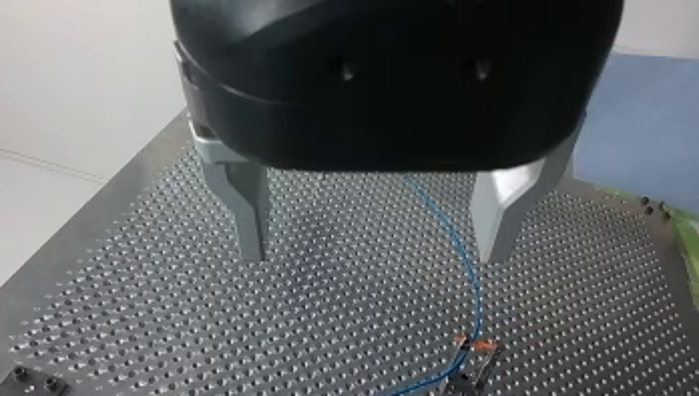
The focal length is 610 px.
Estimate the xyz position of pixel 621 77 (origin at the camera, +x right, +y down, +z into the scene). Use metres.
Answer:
(0.588, -0.260, 1.358)

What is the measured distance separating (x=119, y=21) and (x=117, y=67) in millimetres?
134

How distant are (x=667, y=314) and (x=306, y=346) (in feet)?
1.605

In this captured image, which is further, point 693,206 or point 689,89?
point 689,89

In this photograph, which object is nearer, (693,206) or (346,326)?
(346,326)

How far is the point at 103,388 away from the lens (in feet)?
1.782

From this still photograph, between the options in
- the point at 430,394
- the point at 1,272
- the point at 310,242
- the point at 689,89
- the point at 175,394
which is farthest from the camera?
the point at 1,272

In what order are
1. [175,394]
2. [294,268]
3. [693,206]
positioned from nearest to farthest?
1. [175,394]
2. [294,268]
3. [693,206]

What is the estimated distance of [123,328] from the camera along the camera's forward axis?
1.983 feet

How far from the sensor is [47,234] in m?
1.691

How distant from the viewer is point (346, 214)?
0.847m

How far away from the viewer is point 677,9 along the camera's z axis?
1363 mm

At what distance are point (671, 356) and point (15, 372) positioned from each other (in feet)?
2.347

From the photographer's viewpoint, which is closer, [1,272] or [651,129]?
[651,129]

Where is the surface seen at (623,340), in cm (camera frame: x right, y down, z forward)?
(33.1, 17.3, 74.7)

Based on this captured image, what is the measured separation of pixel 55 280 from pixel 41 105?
1.354 m

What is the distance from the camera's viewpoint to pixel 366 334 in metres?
0.667

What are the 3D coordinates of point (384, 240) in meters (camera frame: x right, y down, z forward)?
(0.047, 0.057, 0.815)

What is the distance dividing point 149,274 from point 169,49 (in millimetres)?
1085

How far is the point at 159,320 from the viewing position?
62.2 cm

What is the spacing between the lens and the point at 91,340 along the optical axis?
1.920 feet

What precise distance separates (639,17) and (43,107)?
1608 millimetres

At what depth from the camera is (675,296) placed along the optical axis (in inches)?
33.20
